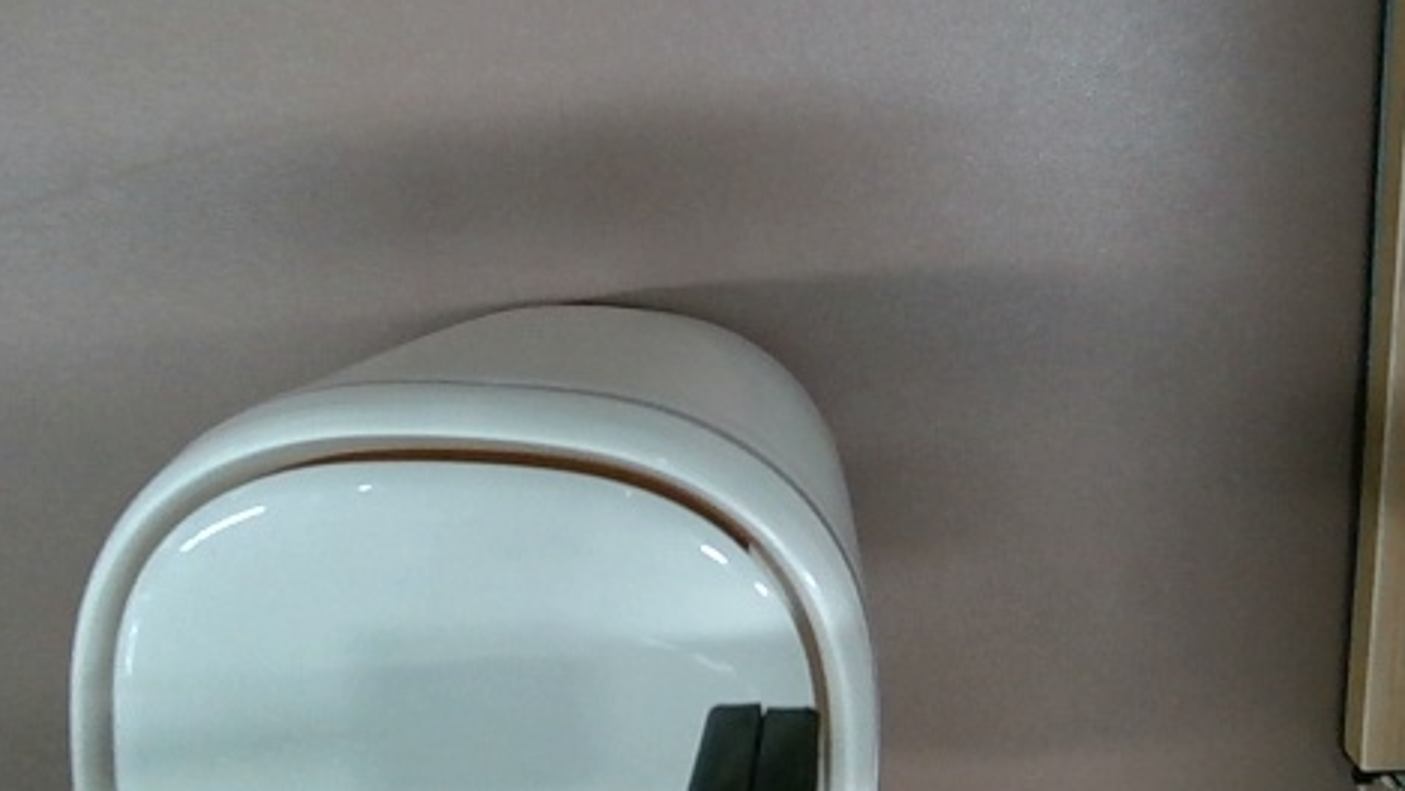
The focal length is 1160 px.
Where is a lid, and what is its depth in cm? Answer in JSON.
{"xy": [396, 666], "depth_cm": 18.4}
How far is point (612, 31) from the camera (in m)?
0.298
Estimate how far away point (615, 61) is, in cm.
29.9
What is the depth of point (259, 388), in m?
0.316
